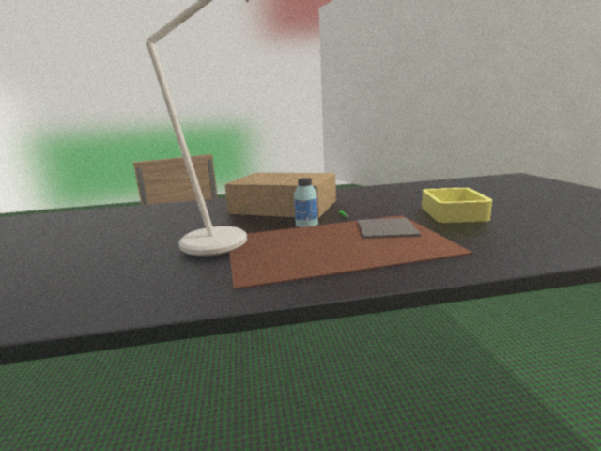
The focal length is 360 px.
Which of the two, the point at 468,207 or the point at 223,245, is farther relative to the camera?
the point at 468,207

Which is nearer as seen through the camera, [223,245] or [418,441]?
[223,245]

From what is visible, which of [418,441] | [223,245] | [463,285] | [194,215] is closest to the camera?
[463,285]

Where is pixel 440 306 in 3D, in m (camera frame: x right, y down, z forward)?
(0.768, 0.444, 1.973)

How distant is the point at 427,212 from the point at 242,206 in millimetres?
437

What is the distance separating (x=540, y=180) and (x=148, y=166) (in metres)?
1.752

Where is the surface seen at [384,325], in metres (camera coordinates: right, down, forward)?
(0.427, 0.508, 1.830)

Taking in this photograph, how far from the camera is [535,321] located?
5.886 feet

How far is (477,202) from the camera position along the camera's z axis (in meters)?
0.735

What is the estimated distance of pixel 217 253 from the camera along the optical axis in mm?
628

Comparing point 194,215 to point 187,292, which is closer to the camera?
point 187,292

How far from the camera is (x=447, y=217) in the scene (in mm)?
747

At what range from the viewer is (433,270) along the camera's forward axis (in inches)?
21.14

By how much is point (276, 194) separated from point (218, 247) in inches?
10.17

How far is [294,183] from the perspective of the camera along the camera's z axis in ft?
2.750

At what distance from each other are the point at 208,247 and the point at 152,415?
1.065 m

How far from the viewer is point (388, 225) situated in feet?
2.383

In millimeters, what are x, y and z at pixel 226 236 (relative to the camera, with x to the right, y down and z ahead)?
(-137, 20, 672)

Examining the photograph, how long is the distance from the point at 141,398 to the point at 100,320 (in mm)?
1203

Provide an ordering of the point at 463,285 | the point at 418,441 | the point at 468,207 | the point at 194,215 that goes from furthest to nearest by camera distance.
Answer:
the point at 418,441 > the point at 194,215 > the point at 468,207 > the point at 463,285

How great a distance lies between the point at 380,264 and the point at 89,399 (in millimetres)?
1458

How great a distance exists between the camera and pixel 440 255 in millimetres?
582

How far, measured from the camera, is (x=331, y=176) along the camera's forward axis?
0.923m
